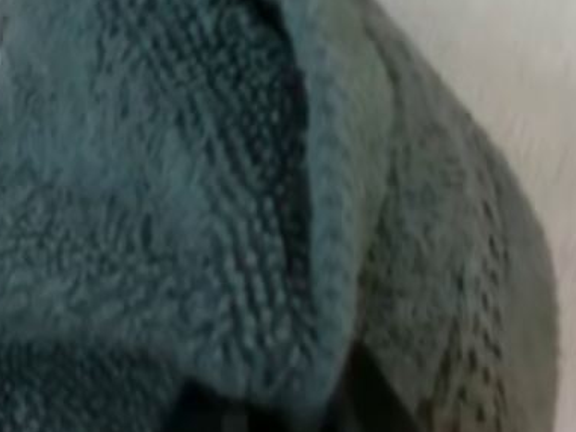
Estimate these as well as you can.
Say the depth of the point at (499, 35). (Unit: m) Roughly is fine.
About 0.41 meters
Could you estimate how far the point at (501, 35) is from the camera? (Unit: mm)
About 412 millimeters
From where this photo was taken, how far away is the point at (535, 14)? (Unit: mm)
About 413 millimeters
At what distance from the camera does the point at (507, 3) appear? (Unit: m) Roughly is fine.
About 0.41 meters
